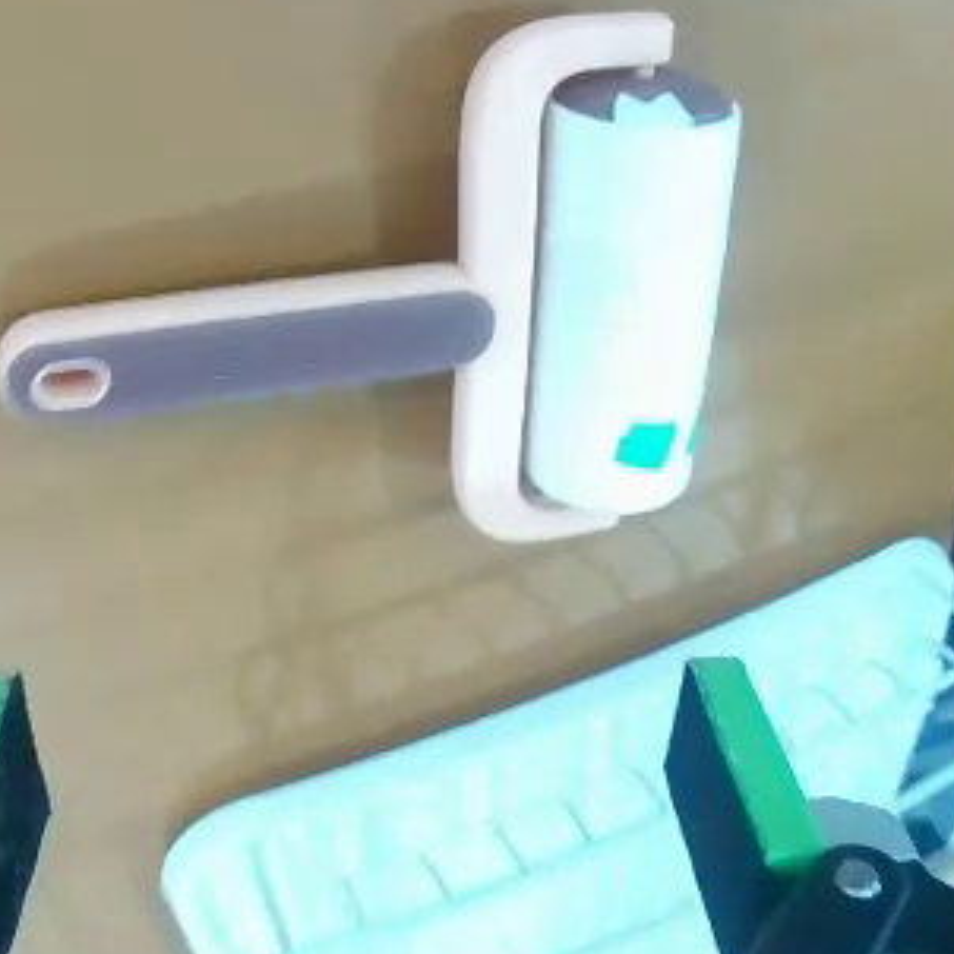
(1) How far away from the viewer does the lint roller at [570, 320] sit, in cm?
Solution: I'd estimate 26.9 cm.
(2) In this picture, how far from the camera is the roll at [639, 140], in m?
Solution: Depth: 0.242 m.
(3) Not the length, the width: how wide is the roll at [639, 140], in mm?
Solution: Best guess: 44 mm.
